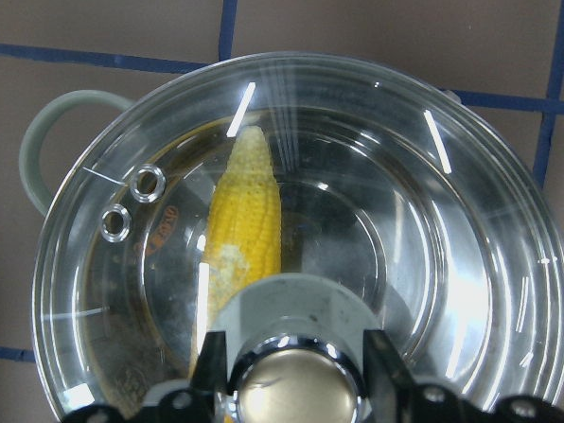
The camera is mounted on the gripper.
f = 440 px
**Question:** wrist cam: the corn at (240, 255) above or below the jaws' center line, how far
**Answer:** up by 1.7 cm

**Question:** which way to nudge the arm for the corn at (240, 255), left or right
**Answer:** left

